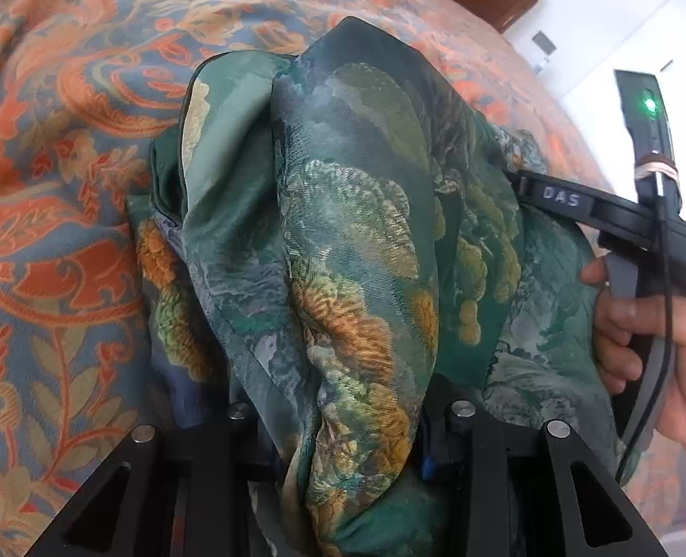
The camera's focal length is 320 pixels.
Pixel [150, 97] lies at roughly 5 inches from the camera.
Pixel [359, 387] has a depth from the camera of 3 inches.
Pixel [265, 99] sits 3 inches from the camera.
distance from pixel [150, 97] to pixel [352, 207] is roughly 5 inches
